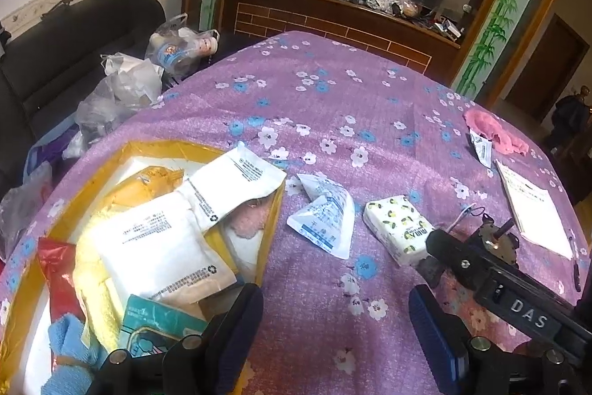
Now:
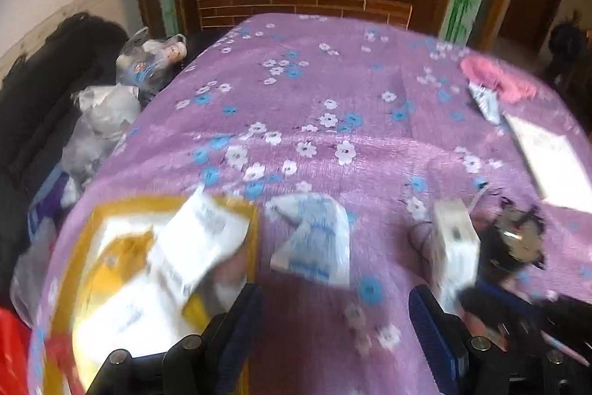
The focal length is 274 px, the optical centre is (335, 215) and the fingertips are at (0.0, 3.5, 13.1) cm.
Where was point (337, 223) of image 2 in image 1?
[346, 206]
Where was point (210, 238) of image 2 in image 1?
[246, 182]
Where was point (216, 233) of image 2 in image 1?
[253, 179]
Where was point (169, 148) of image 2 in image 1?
[207, 116]
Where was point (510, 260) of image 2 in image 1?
[486, 265]
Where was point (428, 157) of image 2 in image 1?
[426, 177]
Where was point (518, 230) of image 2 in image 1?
[496, 240]
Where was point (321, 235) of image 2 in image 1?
[334, 209]
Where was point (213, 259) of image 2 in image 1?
[244, 200]
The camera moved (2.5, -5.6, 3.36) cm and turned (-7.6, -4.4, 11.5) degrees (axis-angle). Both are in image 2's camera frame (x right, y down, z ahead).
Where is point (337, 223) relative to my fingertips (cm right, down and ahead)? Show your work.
Match in image 1: (346, 206)
Lens distortion: small
Corrected for the turn = (346, 206) rotated by (7.6, 4.4, -11.5) degrees = (362, 165)
Shift in y = 165 - 223 = -58 px
Pixels from centre = 165 - 215 = -50 px
Depth = (focal length · move down - pixels from centre · move ahead) / shift = (274 · (-5.6) - (-50) · 3.36) / (-58) = (-1534.4 - (-168)) / (-58) = -1366.4 / (-58) = 23.6 cm
Right of the camera = (x - centre x) · depth / focal length = (337 - 335) · 23.6 / 274 = 0.2 cm
Down from the camera = (y - centre y) · depth / focal length = (223 - 215) · 23.6 / 274 = 0.7 cm
Offset = (right, down, depth) - fingertips = (0.2, 0.7, 23.6) - (0.0, 3.5, 13.1) = (0.2, -2.8, 10.5) cm
Between the fingers? no
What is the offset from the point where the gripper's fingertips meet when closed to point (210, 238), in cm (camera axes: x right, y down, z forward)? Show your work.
Match in image 1: (246, 182)
Lens distortion: small
Corrected for the turn = (246, 182) rotated by (7.6, 4.4, -11.5) degrees = (259, 162)
Shift in y = 162 - 238 = -76 px
Pixels from centre = 162 - 215 = -53 px
Depth = (focal length · move down - pixels from centre · move ahead) / shift = (274 · (-5.6) - (-53) · 3.36) / (-76) = (-1534.4 - (-178.08)) / (-76) = -1356.32 / (-76) = 17.8 cm
Right of the camera ≈ -8.8 cm
Down from the camera ≈ 1.7 cm
Offset = (right, down, depth) - fingertips = (-8.8, 1.7, 17.8) - (0.0, 3.5, 13.1) = (-8.8, -1.8, 4.7) cm
Between the fingers? no
